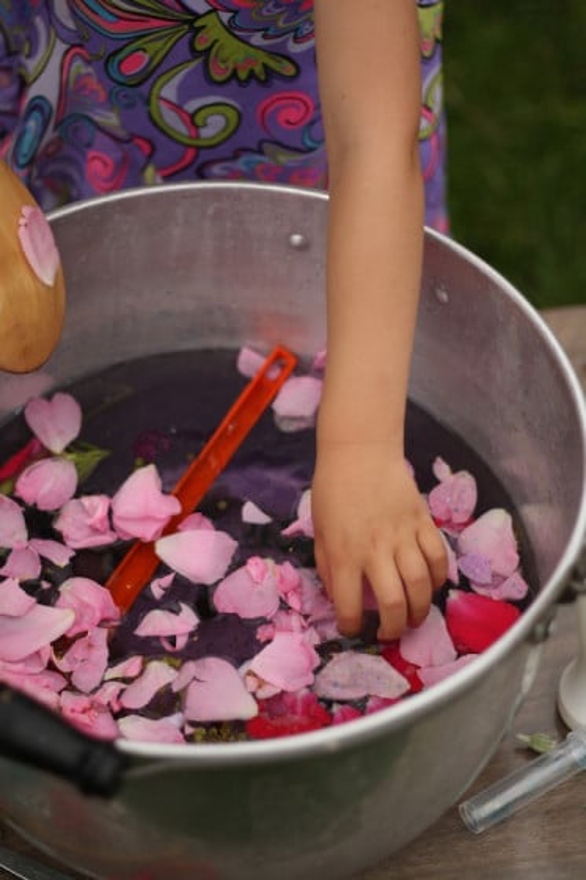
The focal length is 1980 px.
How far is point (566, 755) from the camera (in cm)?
104.9
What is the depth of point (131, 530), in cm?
111.0
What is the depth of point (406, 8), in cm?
101.7
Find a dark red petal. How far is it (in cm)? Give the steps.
Position in the image: (476, 619)
Endpoints: (446, 621), (517, 618)
Apparent size = √((517 - 446)² + (621 - 618)²) = 71 px
Physical size ≈ 3.8 cm
Depth = focal length · physical size / apparent size = 1980 · 3.8 / 71 = 106.0 cm
